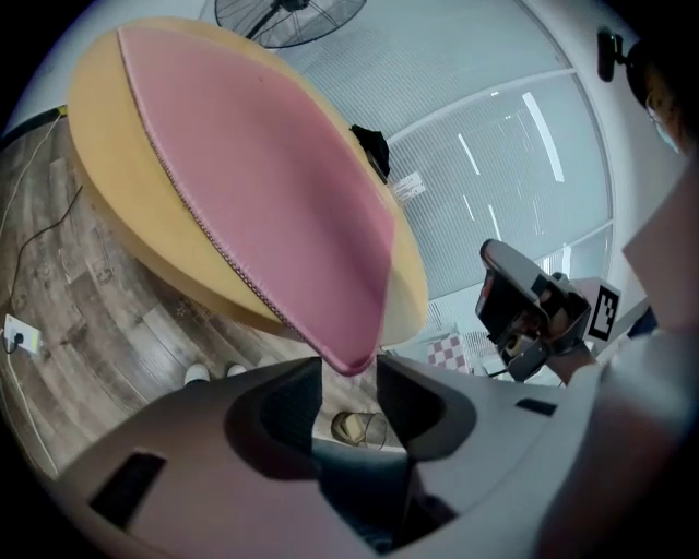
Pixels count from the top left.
[request] Camera distance of the point at (437, 147) in meters? Leave out the unit.
[reply] 0.673
[request] Camera distance of the point at (442, 274) in meters? Leave out the unit.
[reply] 1.061
[request] Camera distance of the point at (461, 227) in meters? Leave out the unit.
[reply] 0.862
[request] Camera distance of the point at (463, 298) in meters? Leave out the unit.
[reply] 1.104
[request] Camera distance of the point at (391, 189) in meters? Leave out the unit.
[reply] 0.621
[request] Camera distance of the point at (390, 381) in meters? Leave out the unit.
[reply] 0.078
